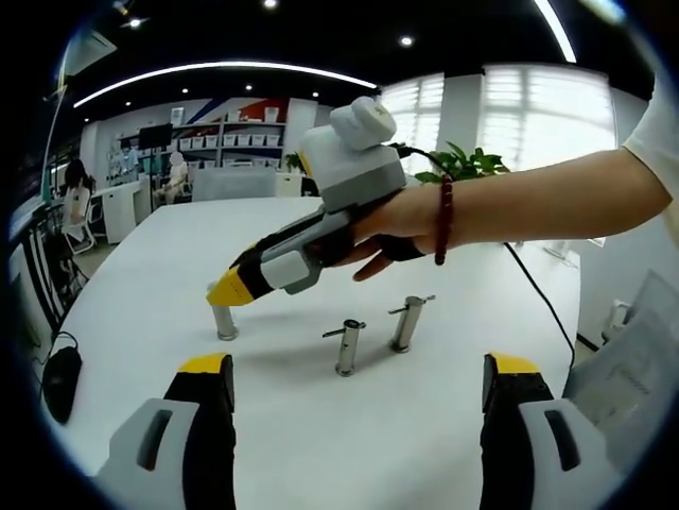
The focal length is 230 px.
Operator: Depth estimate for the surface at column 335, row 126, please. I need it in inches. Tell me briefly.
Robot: I'd say 5.2 inches.
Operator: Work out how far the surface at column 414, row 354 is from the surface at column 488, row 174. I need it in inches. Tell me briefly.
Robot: Roughly 30.4 inches in a straight line.
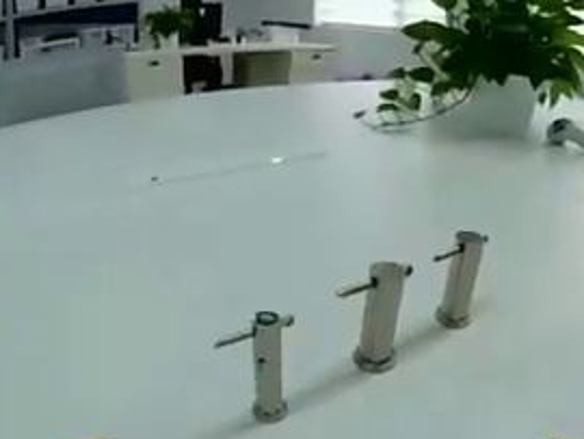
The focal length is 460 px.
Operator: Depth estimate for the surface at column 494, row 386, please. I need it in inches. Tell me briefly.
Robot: I'd say 9.4 inches.
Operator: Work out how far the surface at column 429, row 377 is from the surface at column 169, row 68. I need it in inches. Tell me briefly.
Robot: Roughly 113.6 inches in a straight line.
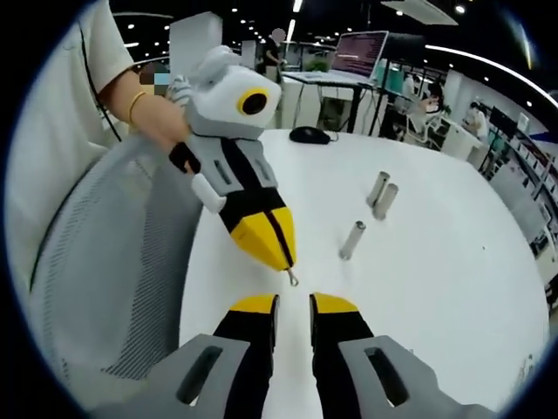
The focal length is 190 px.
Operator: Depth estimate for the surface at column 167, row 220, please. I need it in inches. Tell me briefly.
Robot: I'd say 9.7 inches.
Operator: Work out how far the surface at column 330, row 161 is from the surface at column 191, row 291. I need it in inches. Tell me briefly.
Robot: Roughly 14.7 inches in a straight line.
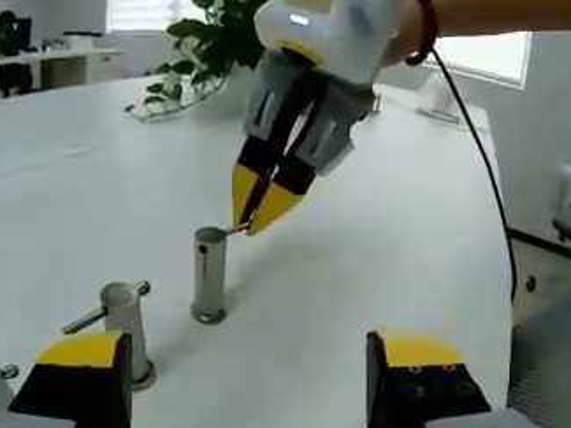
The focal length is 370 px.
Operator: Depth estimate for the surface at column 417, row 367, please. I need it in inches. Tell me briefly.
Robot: I'd say 3.5 inches.
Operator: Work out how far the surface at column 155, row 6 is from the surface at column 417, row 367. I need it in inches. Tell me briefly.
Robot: Roughly 149.9 inches in a straight line.
